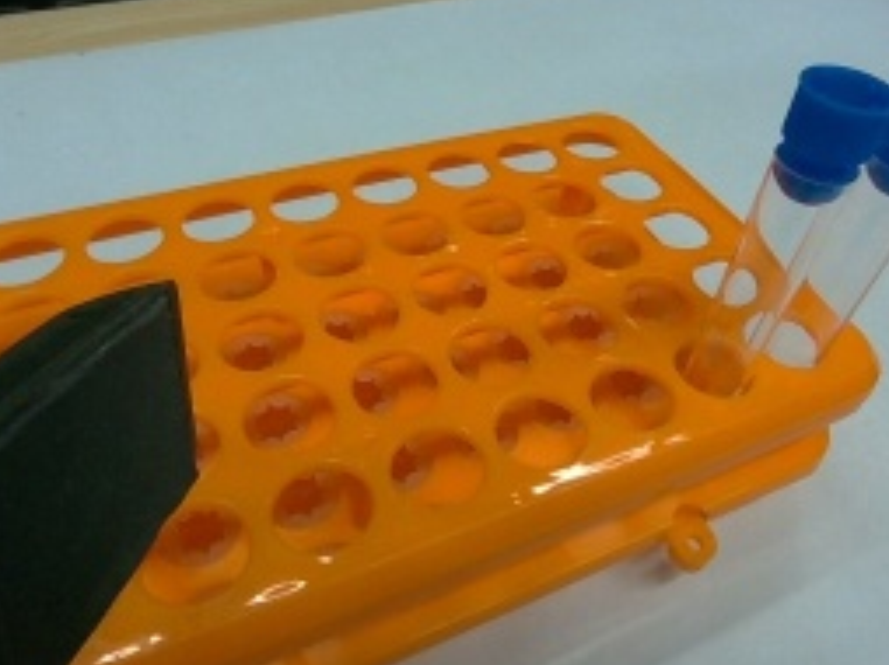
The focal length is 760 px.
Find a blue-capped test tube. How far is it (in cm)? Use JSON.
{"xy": [838, 117], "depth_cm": 12.0}
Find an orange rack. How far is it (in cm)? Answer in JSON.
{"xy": [460, 439], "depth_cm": 15.3}
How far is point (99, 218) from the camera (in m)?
0.191
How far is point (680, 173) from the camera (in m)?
0.227
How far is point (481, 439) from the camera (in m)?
0.152
